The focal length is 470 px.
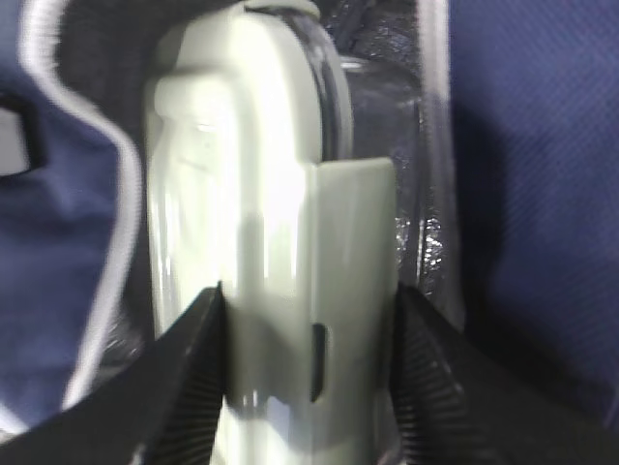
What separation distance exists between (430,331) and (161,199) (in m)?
0.098

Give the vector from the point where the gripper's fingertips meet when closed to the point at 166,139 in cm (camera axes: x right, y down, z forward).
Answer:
(-4.2, -4.8, 2.0)

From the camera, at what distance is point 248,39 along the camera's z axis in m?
0.099

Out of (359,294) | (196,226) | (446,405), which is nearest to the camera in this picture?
(446,405)

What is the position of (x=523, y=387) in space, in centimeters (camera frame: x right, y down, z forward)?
(3.3, 2.7, 7.5)

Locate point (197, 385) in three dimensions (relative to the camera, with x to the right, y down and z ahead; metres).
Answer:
(-0.020, 0.031, 0.086)

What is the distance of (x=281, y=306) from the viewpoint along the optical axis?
0.096 m

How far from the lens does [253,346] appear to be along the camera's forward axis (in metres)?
0.101

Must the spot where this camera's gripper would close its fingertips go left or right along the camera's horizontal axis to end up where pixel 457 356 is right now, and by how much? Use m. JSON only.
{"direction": "right", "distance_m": 0.027}

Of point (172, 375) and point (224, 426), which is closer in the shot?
point (172, 375)

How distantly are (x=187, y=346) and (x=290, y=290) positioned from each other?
0.072 ft

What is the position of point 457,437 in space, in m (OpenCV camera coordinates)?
(0.021, 0.032, 0.068)

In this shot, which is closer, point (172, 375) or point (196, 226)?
point (172, 375)

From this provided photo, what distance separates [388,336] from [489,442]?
49 millimetres

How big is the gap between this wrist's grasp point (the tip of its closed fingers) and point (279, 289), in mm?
28

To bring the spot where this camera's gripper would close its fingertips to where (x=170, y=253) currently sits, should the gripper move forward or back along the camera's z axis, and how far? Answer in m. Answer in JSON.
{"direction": "forward", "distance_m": 0.029}

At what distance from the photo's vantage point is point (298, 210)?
0.296 ft

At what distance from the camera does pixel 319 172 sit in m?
0.089

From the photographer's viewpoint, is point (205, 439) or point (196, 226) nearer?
point (205, 439)

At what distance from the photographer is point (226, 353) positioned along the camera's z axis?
10.8 centimetres

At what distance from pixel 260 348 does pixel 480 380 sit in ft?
0.146

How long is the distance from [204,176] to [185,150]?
1.4 cm

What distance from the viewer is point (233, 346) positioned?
0.343 ft

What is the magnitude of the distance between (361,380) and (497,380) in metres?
0.033

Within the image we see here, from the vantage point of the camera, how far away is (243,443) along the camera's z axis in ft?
0.354

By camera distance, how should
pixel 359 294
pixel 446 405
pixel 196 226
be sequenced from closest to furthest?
pixel 446 405
pixel 359 294
pixel 196 226

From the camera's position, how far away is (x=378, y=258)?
99 millimetres
